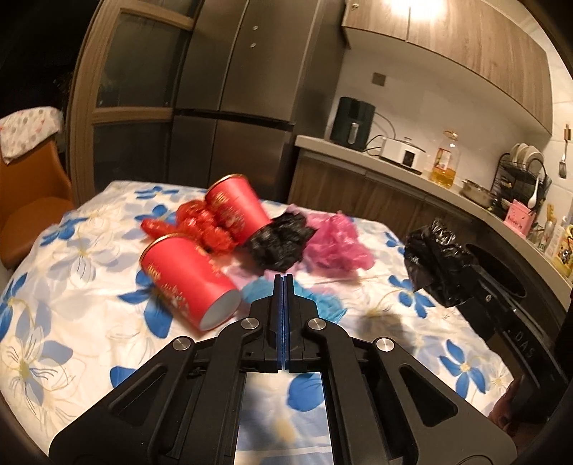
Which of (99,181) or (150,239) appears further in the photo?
(99,181)

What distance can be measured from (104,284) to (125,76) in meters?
1.115

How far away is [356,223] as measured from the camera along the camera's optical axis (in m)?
0.569

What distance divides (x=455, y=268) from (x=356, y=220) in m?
0.460

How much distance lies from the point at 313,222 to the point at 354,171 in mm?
678

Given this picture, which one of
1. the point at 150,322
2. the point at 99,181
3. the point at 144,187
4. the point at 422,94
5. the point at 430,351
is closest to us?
the point at 150,322

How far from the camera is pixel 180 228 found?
0.259 m

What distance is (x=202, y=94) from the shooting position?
87.9 cm

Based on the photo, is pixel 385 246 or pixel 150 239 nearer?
pixel 150 239

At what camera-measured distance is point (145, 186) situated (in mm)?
432

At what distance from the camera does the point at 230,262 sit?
276 mm

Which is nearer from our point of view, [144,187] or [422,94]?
[144,187]

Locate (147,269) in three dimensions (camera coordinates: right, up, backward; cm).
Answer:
(-12.4, -3.9, -16.8)

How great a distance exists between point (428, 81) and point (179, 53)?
1.580 m

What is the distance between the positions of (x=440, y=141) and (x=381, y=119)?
43.7 centimetres

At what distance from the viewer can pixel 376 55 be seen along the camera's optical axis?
103.1cm

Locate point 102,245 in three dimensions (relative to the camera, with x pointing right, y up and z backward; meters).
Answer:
(-0.243, -0.024, -0.217)

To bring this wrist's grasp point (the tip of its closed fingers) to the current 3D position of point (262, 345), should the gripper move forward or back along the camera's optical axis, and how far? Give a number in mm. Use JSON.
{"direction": "back", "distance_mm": 57}

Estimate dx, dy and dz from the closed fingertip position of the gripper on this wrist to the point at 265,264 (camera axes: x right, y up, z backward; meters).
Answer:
(-0.021, -0.008, -0.117)

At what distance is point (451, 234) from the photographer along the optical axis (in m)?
0.142

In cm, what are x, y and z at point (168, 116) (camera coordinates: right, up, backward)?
(-66.7, 64.3, -101.2)

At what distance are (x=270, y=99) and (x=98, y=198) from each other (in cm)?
72.2

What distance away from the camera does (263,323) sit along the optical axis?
0.277ft

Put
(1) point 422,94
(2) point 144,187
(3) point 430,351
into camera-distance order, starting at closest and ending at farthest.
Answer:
(3) point 430,351 < (2) point 144,187 < (1) point 422,94

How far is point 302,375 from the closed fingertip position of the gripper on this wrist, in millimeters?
100

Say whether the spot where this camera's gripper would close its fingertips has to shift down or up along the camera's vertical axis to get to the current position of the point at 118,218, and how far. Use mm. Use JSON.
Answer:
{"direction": "up", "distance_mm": 51}

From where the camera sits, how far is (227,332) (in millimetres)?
73
